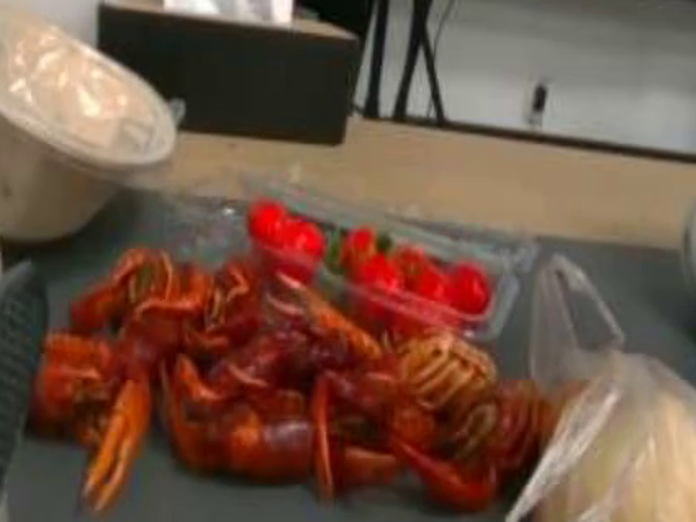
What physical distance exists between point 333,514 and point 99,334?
0.458ft

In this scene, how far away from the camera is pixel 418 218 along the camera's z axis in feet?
2.03

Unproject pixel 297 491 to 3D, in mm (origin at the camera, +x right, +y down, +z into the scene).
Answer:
(-21, 70, 328)

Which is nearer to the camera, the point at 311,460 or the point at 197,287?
the point at 311,460

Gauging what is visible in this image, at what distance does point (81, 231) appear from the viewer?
48.4 centimetres

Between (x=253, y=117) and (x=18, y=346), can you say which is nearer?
(x=18, y=346)

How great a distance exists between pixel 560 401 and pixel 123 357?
0.19 metres

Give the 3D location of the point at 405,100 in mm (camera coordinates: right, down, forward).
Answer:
(182, -394, 2593)

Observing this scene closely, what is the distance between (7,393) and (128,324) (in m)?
0.27

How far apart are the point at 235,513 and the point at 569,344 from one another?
0.530 feet

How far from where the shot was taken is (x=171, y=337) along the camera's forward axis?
0.37m

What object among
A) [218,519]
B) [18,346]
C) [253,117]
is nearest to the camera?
[18,346]

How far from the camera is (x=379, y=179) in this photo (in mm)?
681

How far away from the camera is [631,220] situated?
27.79 inches

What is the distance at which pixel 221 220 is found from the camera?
0.52 m

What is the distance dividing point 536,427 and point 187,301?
0.553ft

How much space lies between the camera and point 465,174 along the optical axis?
74.3cm

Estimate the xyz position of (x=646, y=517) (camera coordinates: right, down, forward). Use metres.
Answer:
(0.103, 0.067, 0.288)

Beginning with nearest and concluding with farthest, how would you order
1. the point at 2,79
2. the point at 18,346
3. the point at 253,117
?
the point at 18,346 → the point at 2,79 → the point at 253,117

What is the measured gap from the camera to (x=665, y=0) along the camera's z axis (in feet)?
9.94

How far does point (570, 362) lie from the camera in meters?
0.36

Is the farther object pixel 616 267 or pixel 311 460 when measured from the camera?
pixel 616 267
